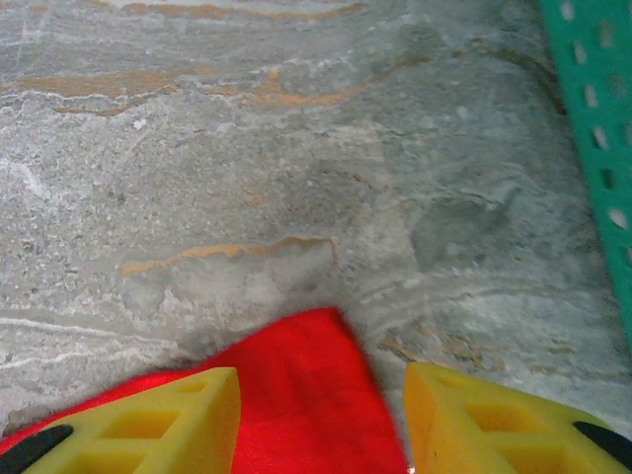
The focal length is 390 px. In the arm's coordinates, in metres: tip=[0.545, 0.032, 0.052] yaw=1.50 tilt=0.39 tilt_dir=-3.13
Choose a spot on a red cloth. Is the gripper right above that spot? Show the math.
Red cloth: at (314, 415)
Spot straight below the gripper: (323, 350)
Gap right in the image: about -0.003 m
Gap up in the image: about -0.020 m
Image right, in the arm's axes = (cos(yaw), sin(yaw)) = (cos(1.50), sin(1.50)) = (0.071, 0.997)
Image up, in the arm's axes = (-sin(yaw), cos(yaw)) = (-0.997, 0.071)
Move = gap right * image right + gap up * image up = -0.003 * (0.071, 0.997) + (-0.020) * (-0.997, 0.071) = (0.020, -0.004) m
Target = tip + move = (0.545, 0.032) + (0.020, -0.004) = (0.565, 0.028) m
Distance to move = sqrt(0.020^2 + (-0.004)^2) = 0.02040 m
Lined up (within 0.02 m)? 0.02040 >= 0.02, so no
